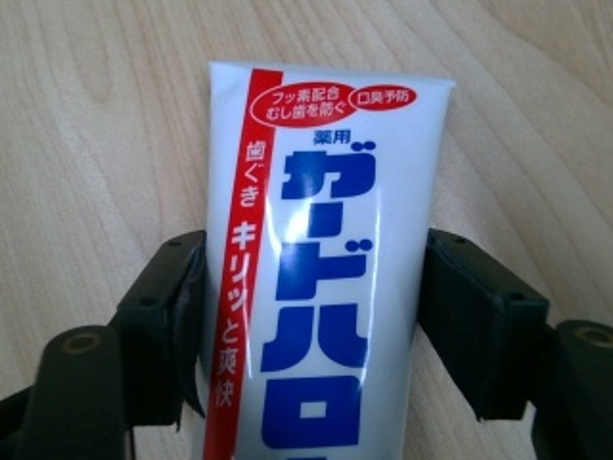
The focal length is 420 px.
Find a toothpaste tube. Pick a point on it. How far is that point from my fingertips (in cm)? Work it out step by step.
Where the fingertips would meet: at (311, 254), depth ≈ 11.2 cm
Toothpaste tube: at (326, 133), depth ≈ 8.1 cm
Forward = object depth - fingertip depth = 8.1 - 11.2 = -3.1 cm
Right of the fingertips ≈ 0.0 cm
Down from the fingertips ≈ -2.5 cm
Distance = √(forward² + right² + down²) = √((-3.1)² + 0.0² + (-2.5)²) = 4.0 cm
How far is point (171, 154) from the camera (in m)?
0.11
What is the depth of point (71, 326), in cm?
10.7
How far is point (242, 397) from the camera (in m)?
0.08
